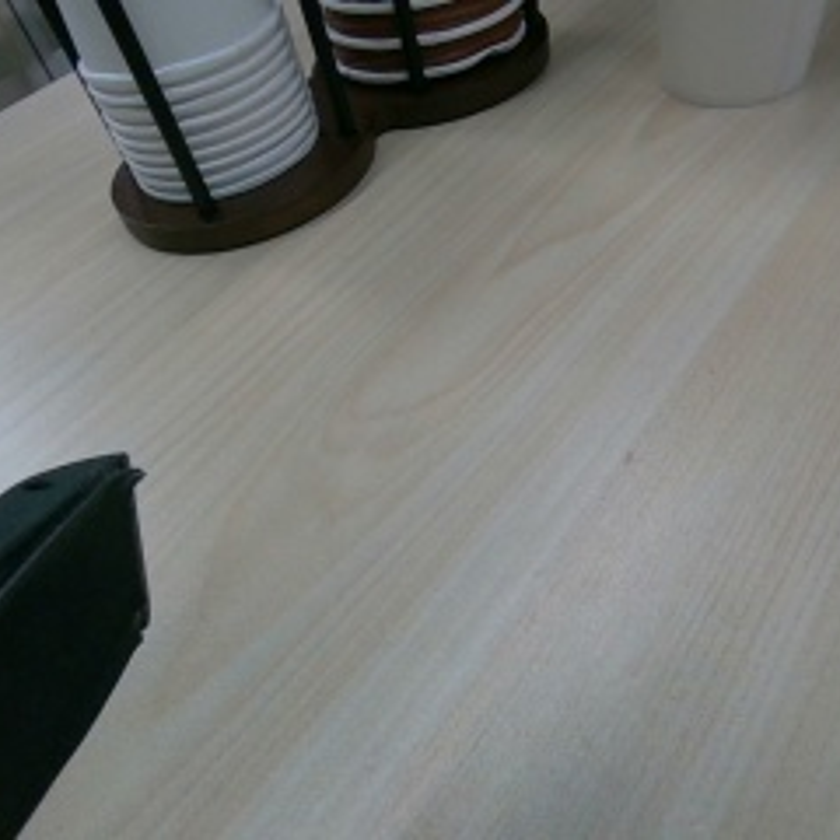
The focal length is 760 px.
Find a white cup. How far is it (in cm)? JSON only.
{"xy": [733, 43], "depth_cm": 26.4}
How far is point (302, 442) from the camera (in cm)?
20.6
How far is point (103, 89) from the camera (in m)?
0.255
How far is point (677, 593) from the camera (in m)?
0.159
